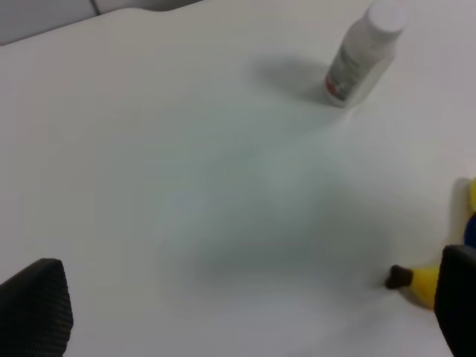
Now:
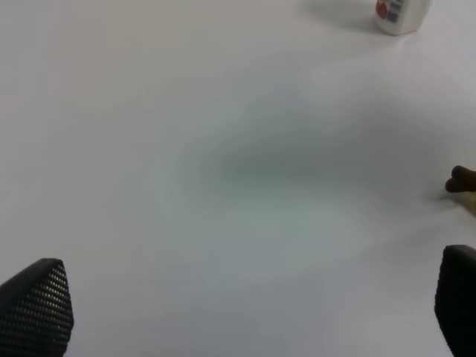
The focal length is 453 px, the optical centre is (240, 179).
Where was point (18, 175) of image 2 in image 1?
hidden
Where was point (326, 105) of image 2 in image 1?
[283, 195]
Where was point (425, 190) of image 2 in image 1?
[368, 279]
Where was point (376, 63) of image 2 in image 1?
[326, 142]
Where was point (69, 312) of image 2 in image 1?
on the gripper
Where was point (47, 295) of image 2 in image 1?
on the gripper
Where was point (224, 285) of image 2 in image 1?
out of view
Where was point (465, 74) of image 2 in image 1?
[404, 150]
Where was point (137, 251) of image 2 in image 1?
out of view
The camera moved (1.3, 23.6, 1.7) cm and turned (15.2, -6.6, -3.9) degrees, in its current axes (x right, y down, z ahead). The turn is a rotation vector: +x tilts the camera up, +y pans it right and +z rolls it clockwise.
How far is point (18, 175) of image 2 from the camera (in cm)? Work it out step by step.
In image 1: hidden, so can't triangulate
Depth ≈ 42.9 cm
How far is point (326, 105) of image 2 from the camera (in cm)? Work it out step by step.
In image 1: (283, 195)
Lens distortion: small
Without the rotation = (283, 195) rotated by (-15.2, 6.6, 3.9) degrees = (335, 326)
Shift in y = 326 − 105 = 221 px
Pixels from centre = 326 − 179 = 147 px
Depth = (focal length × move down − pixels from centre × move ahead) ÷ shift = (453 × 23.6 − 147 × 1.7) ÷ 221 = (10690.8 − 249.9) ÷ 221 = 10440.9 ÷ 221 = 47.2 cm
